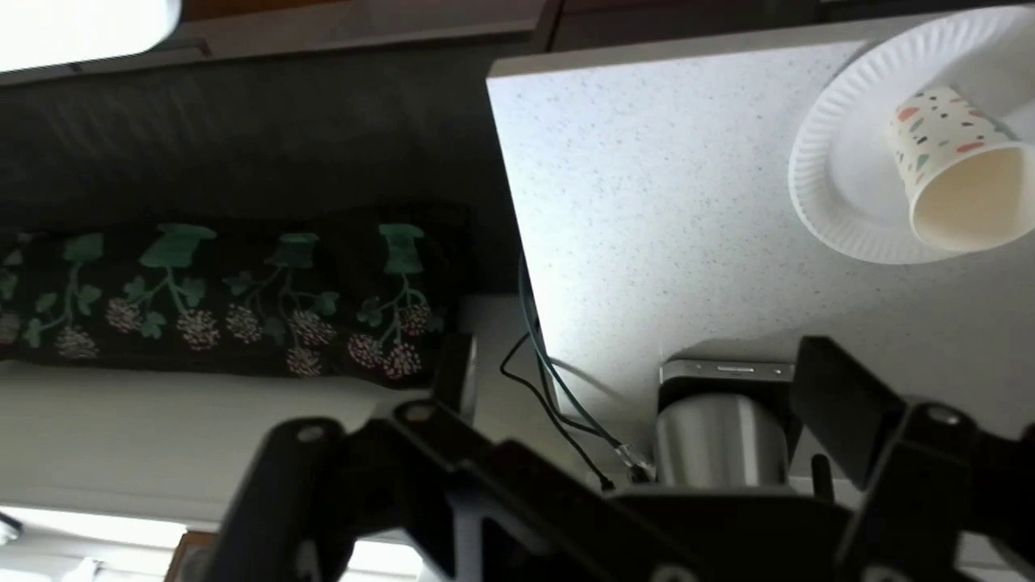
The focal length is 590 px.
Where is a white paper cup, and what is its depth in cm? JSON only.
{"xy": [961, 200], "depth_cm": 43.8}
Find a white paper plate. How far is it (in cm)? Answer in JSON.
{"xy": [968, 51], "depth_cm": 43.6}
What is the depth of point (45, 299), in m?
1.16
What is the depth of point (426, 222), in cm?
105.7
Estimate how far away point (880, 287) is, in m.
0.59
